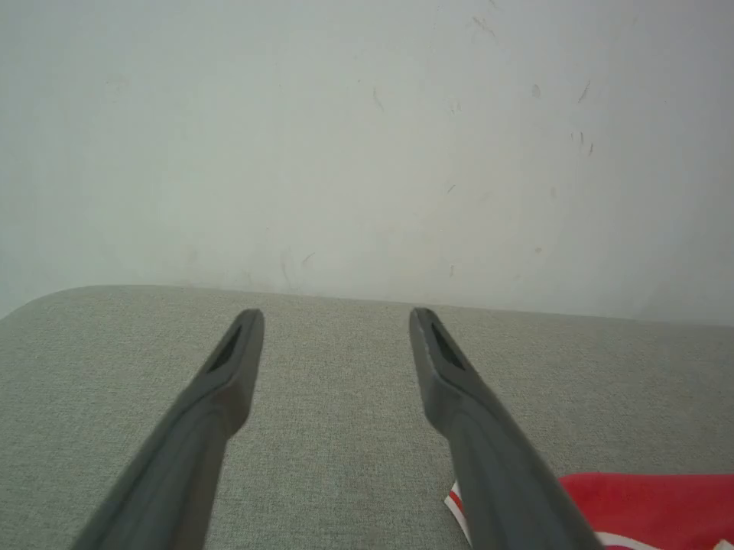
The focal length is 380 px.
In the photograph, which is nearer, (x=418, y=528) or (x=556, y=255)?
(x=418, y=528)

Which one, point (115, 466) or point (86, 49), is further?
point (86, 49)

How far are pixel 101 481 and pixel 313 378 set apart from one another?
0.155 m

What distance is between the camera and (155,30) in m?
0.441

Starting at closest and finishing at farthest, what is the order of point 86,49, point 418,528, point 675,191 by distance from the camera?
point 418,528 < point 86,49 < point 675,191

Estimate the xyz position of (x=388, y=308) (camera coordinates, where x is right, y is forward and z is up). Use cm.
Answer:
(2.6, 44.9, -4.0)

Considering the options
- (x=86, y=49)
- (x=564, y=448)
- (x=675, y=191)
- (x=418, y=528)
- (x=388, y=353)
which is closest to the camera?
(x=418, y=528)

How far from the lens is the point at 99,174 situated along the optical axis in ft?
1.710

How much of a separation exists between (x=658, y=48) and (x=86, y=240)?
846 millimetres

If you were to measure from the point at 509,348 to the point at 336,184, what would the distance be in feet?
1.027

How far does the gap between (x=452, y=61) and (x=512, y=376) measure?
380 millimetres

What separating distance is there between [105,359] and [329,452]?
0.716 ft

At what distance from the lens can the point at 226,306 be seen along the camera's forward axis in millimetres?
426

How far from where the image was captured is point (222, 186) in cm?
53.6

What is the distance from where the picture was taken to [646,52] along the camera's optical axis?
469 mm

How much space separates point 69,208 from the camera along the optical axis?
0.544 metres

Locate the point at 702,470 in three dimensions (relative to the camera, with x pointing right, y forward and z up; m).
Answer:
(0.236, 0.268, -0.138)

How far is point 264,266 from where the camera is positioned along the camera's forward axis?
596 millimetres

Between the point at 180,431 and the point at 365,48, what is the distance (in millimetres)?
501

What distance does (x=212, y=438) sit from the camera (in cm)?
7.1

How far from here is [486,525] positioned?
0.060 meters

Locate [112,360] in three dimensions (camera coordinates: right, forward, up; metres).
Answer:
(-0.221, 0.320, -0.075)

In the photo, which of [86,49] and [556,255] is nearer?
[86,49]
